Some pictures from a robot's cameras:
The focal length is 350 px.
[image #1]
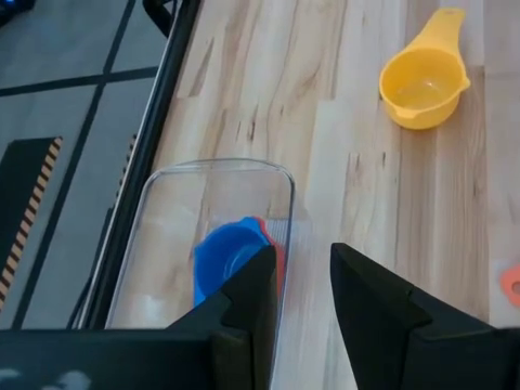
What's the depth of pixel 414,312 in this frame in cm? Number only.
6.2

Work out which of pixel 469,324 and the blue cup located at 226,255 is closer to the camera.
pixel 469,324

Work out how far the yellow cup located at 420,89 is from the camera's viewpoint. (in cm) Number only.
36.9

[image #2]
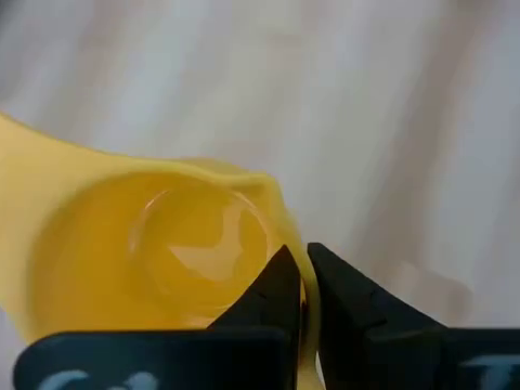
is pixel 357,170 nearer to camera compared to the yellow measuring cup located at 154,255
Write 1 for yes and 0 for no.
0

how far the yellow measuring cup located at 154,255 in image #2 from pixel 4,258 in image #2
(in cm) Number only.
4.7

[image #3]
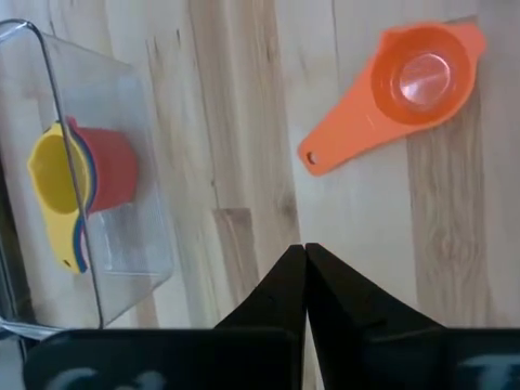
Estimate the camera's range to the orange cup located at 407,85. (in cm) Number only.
22.1

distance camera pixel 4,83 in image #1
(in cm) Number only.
256.4

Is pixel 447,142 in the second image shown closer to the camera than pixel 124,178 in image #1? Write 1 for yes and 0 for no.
1

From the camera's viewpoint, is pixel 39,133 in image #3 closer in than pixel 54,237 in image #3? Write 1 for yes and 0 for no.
0

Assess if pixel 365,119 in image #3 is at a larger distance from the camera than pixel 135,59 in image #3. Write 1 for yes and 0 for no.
0

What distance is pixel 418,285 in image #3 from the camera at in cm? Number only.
25.2

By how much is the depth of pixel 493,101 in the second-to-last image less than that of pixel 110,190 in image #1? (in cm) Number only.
152.6

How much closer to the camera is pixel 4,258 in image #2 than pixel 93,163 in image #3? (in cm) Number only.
18.9

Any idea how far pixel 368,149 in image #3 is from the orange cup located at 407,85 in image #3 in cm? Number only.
4.7

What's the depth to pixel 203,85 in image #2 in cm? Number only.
25.6

